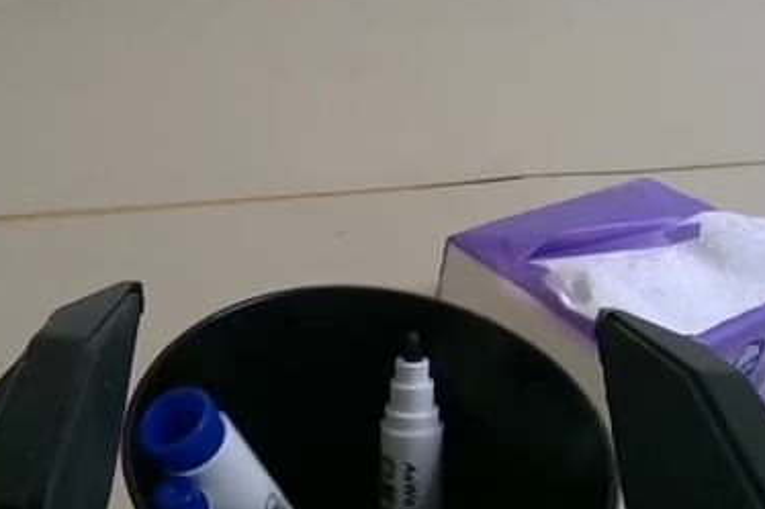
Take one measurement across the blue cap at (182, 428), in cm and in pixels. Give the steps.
Real span ≈ 1.1 cm
Edges: (152, 459), (210, 401)
Apparent span = √((210 − 152)² + (459 − 401)²) = 82 px
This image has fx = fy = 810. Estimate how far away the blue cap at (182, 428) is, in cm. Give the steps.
Distance = focal length × real span ÷ apparent span = 810 × 1.1 ÷ 82 = 10.9 cm
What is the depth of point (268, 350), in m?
0.150
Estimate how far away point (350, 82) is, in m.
0.562
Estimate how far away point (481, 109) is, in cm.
53.5
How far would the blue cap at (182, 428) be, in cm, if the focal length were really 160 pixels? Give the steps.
Distance = focal length × real span ÷ apparent span = 160 × 1.1 ÷ 82 = 2.1 cm
